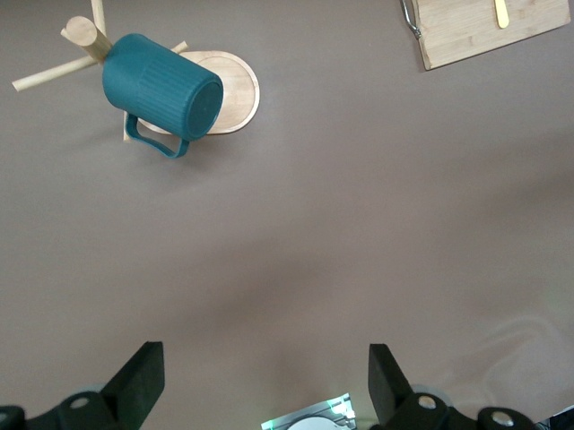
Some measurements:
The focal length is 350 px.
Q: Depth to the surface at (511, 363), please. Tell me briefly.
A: Somewhere near 82.0 cm.
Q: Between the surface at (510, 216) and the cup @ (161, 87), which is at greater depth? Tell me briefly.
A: Farther: the surface at (510, 216)
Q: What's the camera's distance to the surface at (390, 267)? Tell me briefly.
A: It's about 71.9 cm away.
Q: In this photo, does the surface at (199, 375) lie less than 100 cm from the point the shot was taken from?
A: yep
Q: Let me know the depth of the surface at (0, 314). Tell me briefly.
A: That's 59.0 cm.
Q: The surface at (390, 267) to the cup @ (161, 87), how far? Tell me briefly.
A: Close to 55.6 cm.
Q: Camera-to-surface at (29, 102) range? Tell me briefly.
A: 55.2 cm or so.
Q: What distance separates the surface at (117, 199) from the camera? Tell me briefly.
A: Estimated at 59.9 cm.
